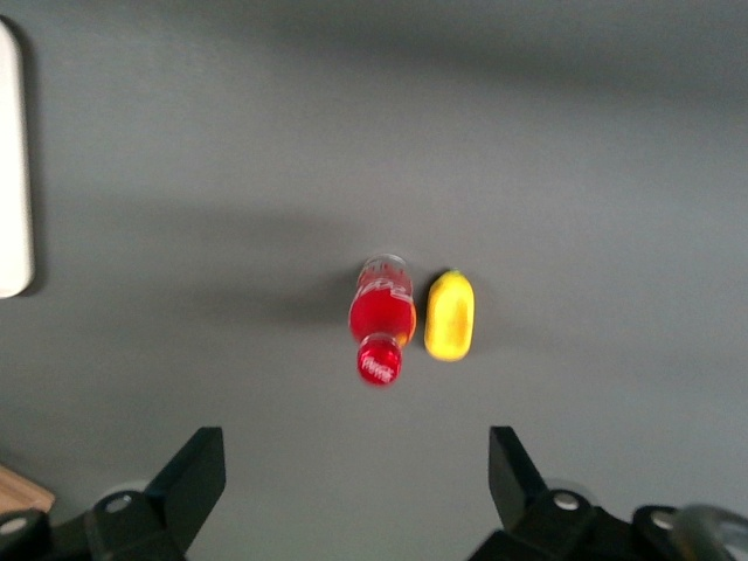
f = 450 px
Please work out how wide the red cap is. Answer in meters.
0.027
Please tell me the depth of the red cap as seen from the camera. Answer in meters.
0.274
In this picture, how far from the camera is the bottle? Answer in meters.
0.318
